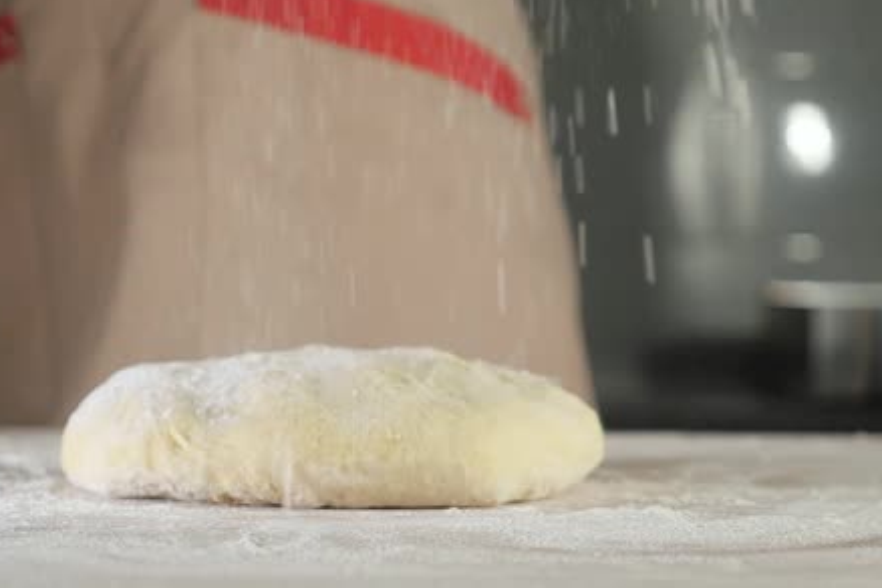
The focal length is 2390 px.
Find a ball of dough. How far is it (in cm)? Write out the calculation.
Position in the image: (329, 431)
Edge pixels: (67, 431), (599, 431)
Apparent size = 599 - 67 = 532 px
True size ≈ 19.5 cm
Distance = focal length · true size / apparent size = 2390 · 19.5 / 532 = 87.6 cm
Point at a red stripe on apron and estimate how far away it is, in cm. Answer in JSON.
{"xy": [359, 27], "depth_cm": 119.6}
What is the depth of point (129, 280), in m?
1.162
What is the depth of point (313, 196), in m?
1.169
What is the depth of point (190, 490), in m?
0.874
